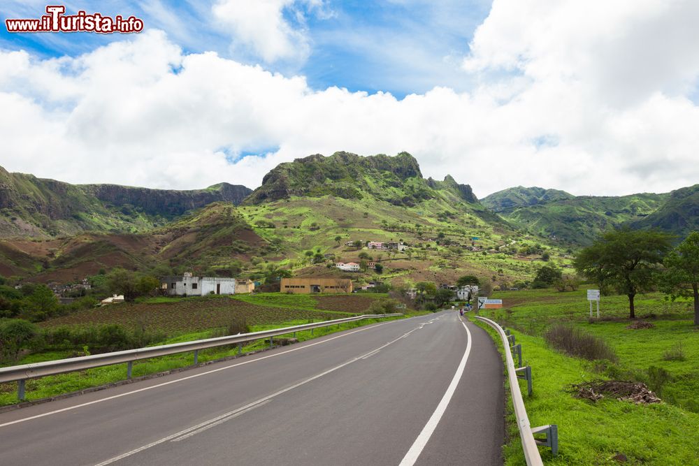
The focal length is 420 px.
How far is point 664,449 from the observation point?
555 centimetres

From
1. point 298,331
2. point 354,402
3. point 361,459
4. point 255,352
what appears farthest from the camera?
point 298,331

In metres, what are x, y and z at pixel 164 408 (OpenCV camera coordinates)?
(-3.61, 3.43, 8.29)

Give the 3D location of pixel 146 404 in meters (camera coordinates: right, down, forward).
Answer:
(-4.12, 3.49, 8.61)

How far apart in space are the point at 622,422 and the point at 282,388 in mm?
6702

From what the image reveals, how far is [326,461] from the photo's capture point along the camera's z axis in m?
5.27

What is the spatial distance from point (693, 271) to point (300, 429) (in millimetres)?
31900

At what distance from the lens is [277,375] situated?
1163 centimetres

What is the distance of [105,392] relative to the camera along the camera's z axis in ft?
33.5

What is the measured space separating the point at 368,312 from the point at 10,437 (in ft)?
162

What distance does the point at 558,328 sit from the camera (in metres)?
20.1

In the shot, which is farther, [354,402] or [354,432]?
[354,402]

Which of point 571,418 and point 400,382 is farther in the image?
point 400,382

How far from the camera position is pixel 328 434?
6352 mm

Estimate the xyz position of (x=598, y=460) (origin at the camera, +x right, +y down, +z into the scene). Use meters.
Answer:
(2.96, 2.69, 5.04)

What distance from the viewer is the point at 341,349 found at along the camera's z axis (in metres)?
17.5

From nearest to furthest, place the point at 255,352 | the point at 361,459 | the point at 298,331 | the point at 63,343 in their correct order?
the point at 361,459
the point at 255,352
the point at 298,331
the point at 63,343

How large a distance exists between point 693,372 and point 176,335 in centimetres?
4331

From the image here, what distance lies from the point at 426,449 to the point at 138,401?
6436mm

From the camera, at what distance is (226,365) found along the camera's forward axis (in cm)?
1419

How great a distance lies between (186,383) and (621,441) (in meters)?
9.54

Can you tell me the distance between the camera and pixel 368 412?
7629 millimetres

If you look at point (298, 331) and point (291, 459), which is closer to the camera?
point (291, 459)
